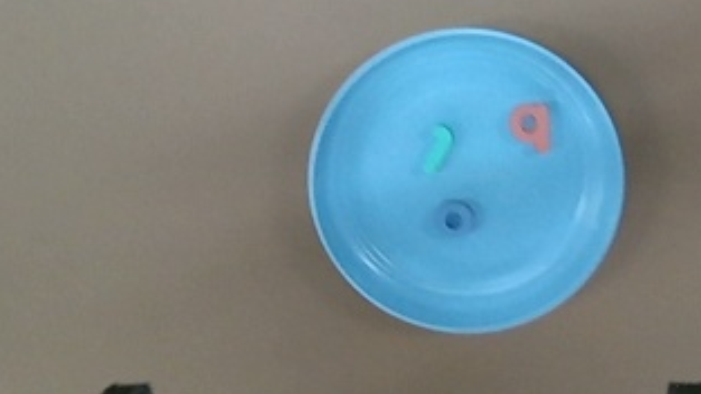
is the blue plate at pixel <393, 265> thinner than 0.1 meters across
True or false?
False.
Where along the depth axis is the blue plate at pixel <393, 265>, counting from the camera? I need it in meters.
0.565 meters.
